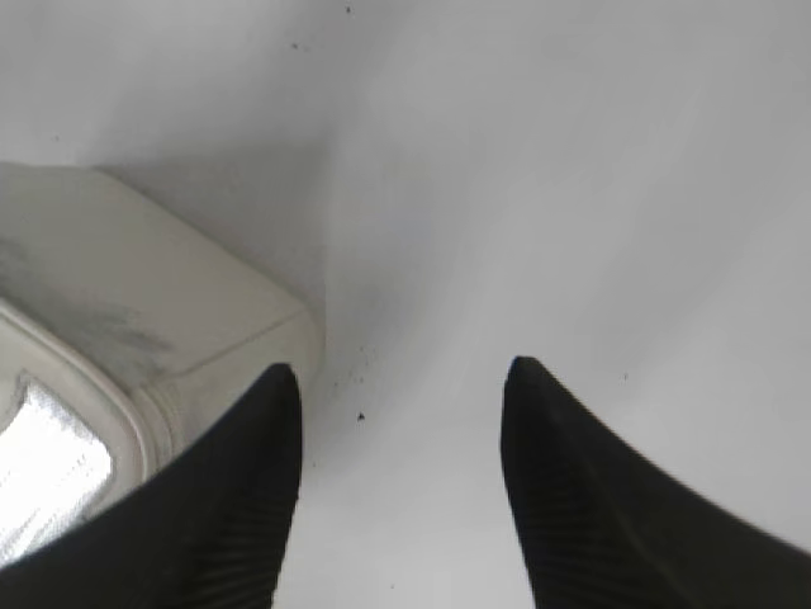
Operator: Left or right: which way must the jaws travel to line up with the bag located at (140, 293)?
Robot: left
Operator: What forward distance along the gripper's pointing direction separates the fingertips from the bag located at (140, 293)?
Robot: roughly 11.0 centimetres
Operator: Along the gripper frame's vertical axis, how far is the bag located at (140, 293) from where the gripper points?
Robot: 2.6 centimetres down
